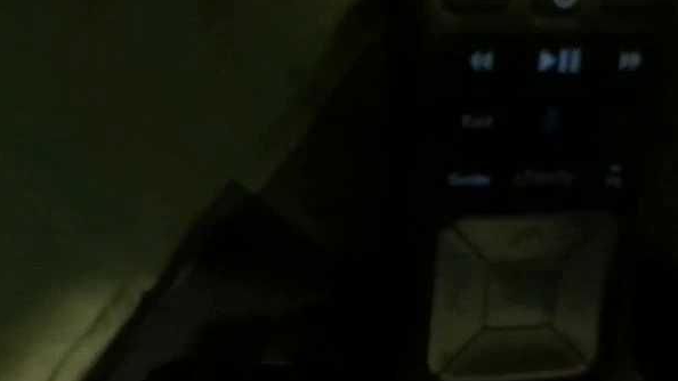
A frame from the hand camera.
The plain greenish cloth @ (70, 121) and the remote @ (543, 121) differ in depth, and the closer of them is the plain greenish cloth.
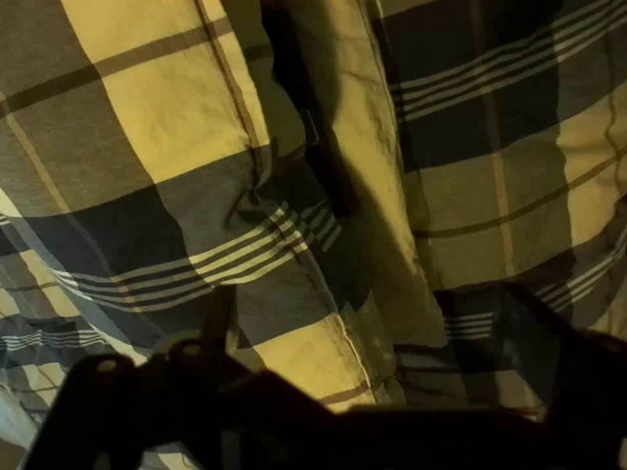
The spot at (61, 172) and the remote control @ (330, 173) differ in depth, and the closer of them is the spot at (61, 172).
